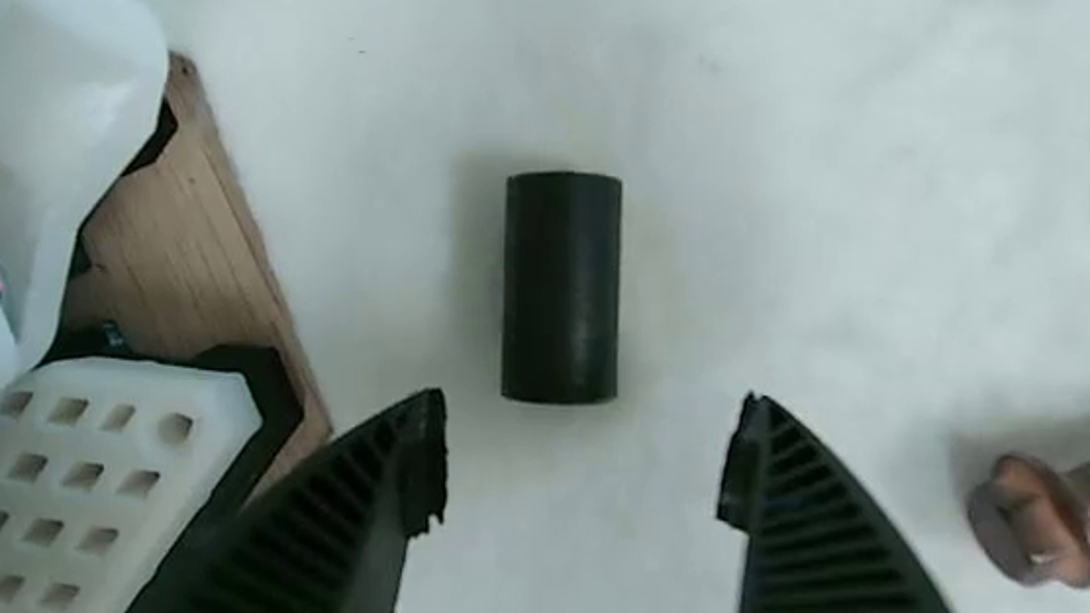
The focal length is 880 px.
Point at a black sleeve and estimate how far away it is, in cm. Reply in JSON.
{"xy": [561, 284], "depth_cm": 13.5}
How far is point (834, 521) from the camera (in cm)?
10.9
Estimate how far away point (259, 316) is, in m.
0.151
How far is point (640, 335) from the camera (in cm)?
14.8
